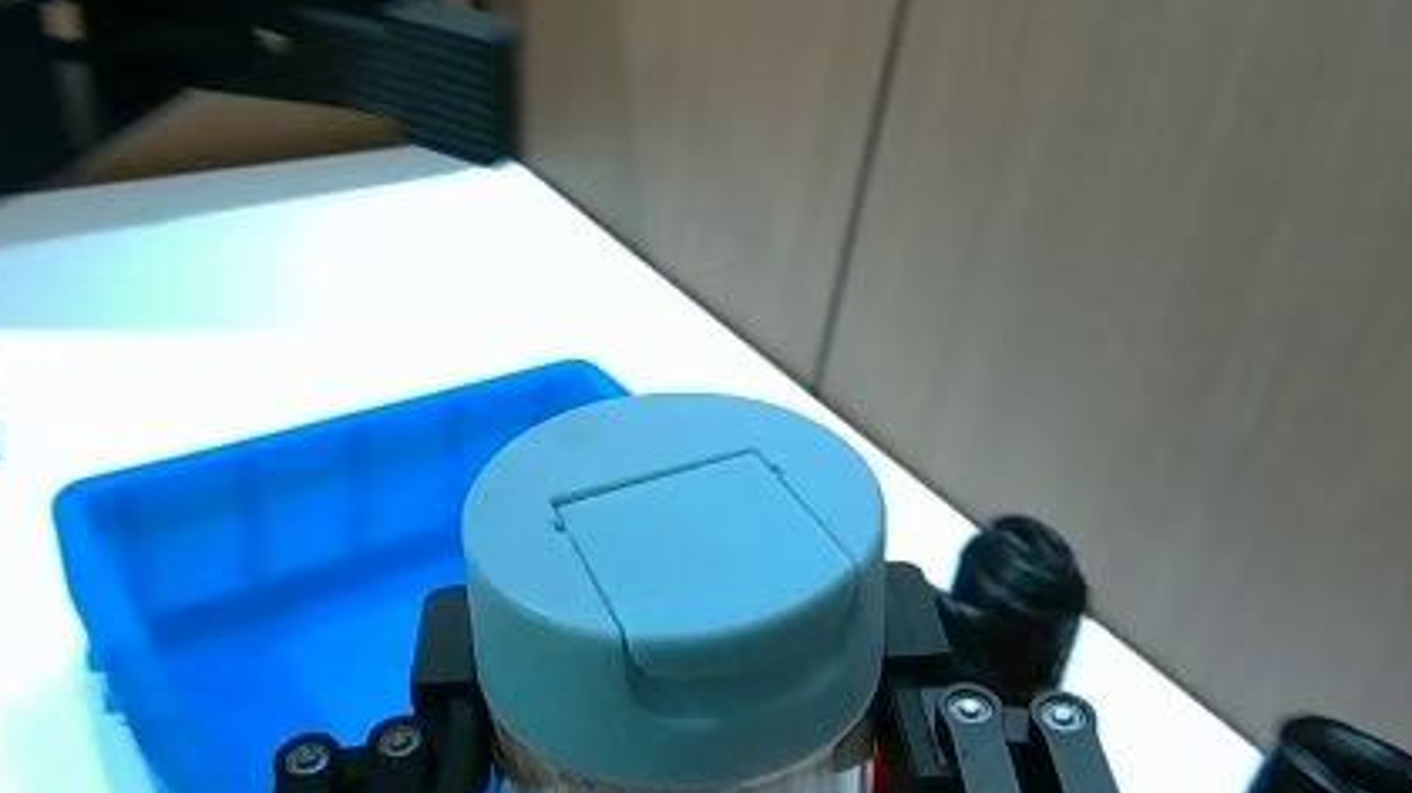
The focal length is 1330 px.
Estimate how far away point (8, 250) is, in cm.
75.8
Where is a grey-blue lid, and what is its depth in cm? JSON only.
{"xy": [670, 546], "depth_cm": 13.4}
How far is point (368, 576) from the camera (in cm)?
56.0
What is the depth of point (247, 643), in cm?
51.8
